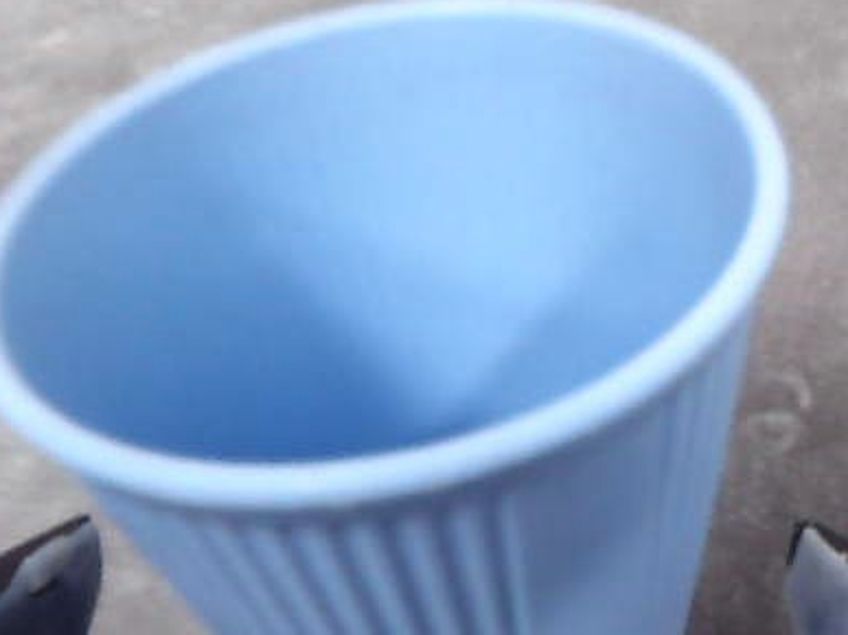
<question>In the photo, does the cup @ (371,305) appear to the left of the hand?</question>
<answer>Yep.</answer>
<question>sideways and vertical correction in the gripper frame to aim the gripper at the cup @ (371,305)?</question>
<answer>Left 12 mm and up 23 mm.</answer>
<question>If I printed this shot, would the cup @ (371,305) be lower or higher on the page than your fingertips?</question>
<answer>Higher.</answer>
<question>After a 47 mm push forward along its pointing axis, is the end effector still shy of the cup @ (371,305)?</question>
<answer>Nope.</answer>
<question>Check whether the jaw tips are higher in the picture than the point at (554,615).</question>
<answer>Yep.</answer>
